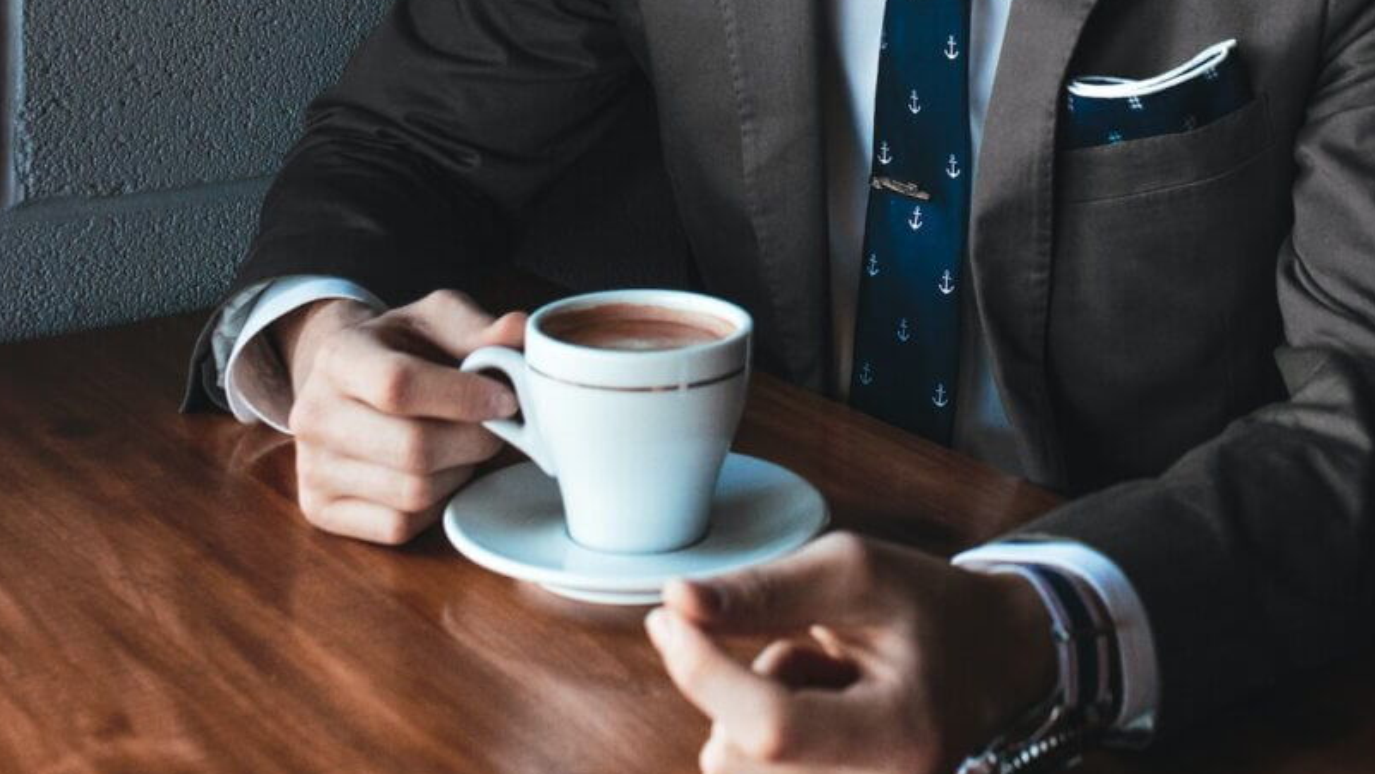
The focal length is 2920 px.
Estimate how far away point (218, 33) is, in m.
1.469
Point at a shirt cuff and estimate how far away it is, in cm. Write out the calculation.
Position in the image: (1118, 616)
Endpoints: (1030, 541), (1159, 695)
Size in the image = √((1159 − 1030)² + (695 − 541)²) = 201 px
True size ≈ 7.1 cm
Distance from the camera = focal length × true size / size in the image = 2920 × 7.1 / 201 = 103.1 cm
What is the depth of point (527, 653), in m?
1.057
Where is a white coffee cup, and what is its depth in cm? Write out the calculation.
Position in the image: (629, 412)
Endpoints: (605, 294), (651, 553)
Size in the image = √((651 − 605)² + (553 − 294)²) = 263 px
True size ≈ 9.9 cm
Distance from the camera = focal length × true size / size in the image = 2920 × 9.9 / 263 = 109.9 cm
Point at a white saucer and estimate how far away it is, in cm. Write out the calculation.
Position in the image: (575, 570)
Endpoints: (448, 539), (828, 520)
Size in the image = √((828 − 448)² + (539 − 520)²) = 380 px
True size ≈ 14.7 cm
Distance from the camera = focal length × true size / size in the image = 2920 × 14.7 / 380 = 113.0 cm
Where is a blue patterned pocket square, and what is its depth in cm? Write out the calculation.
Position in the image: (1154, 102)
Endpoints: (1061, 126), (1247, 76)
Size in the image = √((1247 − 1061)² + (126 − 76)²) = 193 px
True size ≈ 8.7 cm
Distance from the camera = focal length × true size / size in the image = 2920 × 8.7 / 193 = 131.6 cm
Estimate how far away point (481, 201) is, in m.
1.543
